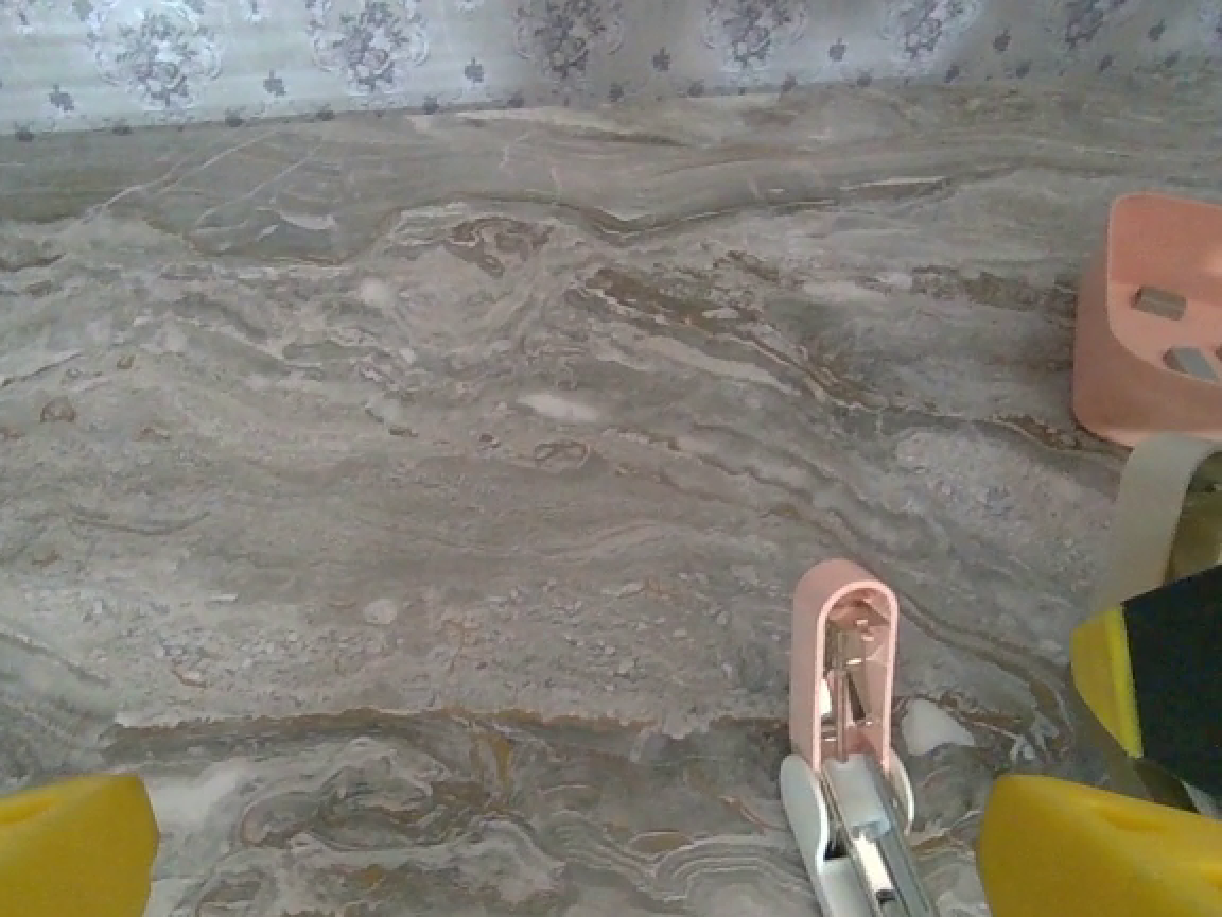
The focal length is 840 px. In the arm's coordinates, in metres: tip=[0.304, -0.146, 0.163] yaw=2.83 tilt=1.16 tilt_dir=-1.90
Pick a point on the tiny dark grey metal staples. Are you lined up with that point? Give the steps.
Tiny dark grey metal staples: pixel (1157, 304)
Spot straight below the gripper: below the image
Offset right in the image ≈ 0.284 m
Offset up in the image ≈ 0.293 m
Image right, in the arm's axes = (cos(yaw), sin(yaw)) = (cos(2.83), sin(2.83)) = (-0.952, 0.307)
Image up, in the arm's axes = (-sin(yaw), cos(yaw)) = (-0.307, -0.952)
Move = offset right × image right + offset up × image up = 0.284 × (-0.952, 0.307) + 0.293 × (-0.307, -0.952) = (-0.360, -0.192) m
New position = tip + move = (0.304, -0.146) + (-0.360, -0.192) = (-0.056, -0.338) m
Distance to move = √((-0.360)² + (-0.192)²) = 0.408 m
Lined up (within 0.02 m)? 0.408 ≥ 0.02, so no
